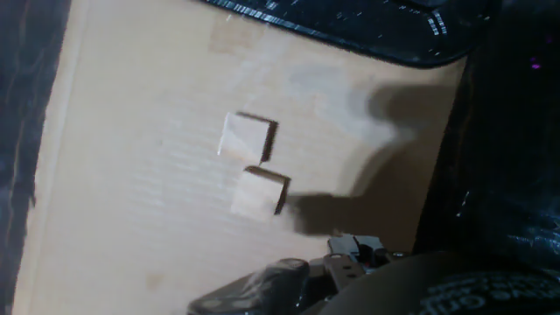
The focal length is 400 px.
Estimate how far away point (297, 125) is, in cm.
28.7
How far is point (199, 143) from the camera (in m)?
0.29
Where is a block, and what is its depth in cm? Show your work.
Position in the image: (248, 135)
Edges: (222, 133), (270, 144)
Span in pixels = √((270 − 222)² + (144 − 133)²) = 49 px
True span ≈ 3.6 cm
Depth = focal length × true span / span in pixels = 400 × 3.6 / 49 = 29.4 cm
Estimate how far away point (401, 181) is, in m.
0.29
